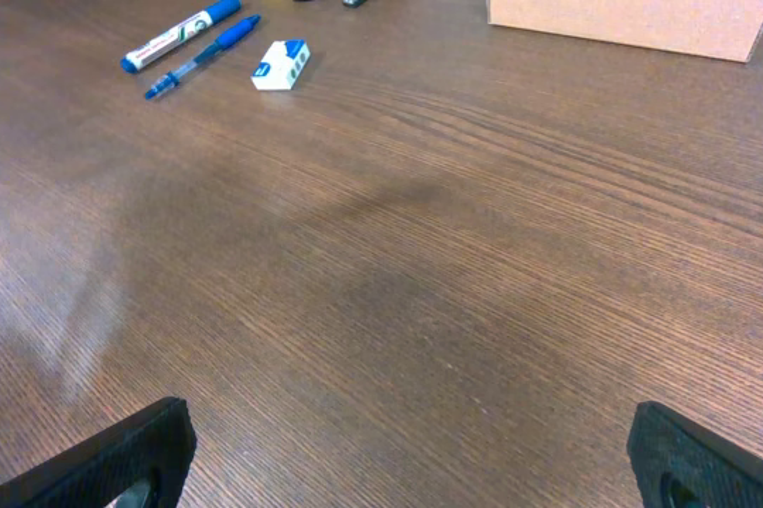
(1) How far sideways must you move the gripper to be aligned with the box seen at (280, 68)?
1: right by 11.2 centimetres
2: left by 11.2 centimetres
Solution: 2
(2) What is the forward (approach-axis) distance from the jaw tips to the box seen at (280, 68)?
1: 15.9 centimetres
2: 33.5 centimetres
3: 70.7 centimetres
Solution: 2
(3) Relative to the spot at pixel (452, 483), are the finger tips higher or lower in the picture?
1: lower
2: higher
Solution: 2
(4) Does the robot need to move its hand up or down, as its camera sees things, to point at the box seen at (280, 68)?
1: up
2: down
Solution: 1
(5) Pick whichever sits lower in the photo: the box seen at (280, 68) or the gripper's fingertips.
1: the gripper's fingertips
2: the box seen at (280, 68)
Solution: 1
